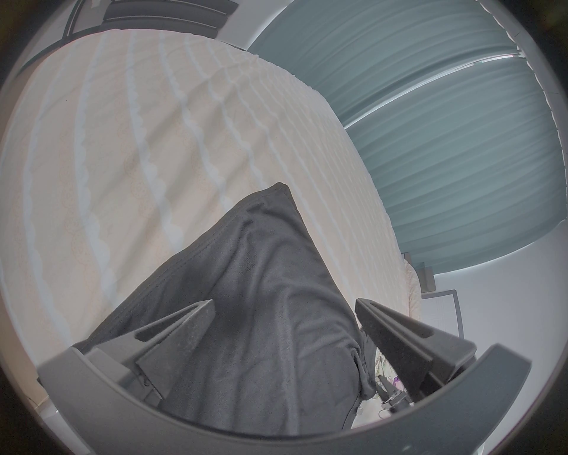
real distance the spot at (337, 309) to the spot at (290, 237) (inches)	7.0
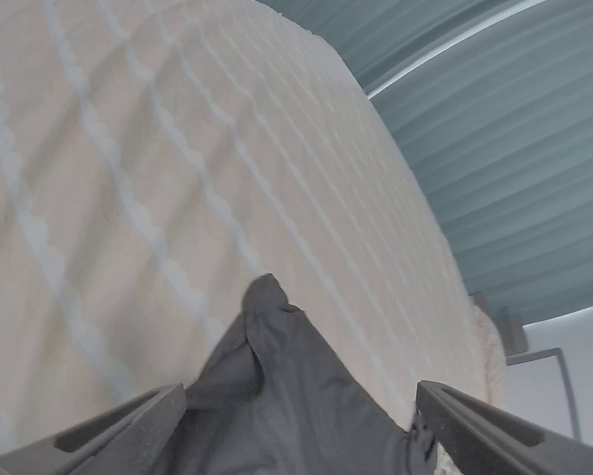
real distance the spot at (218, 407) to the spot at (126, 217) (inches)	6.1
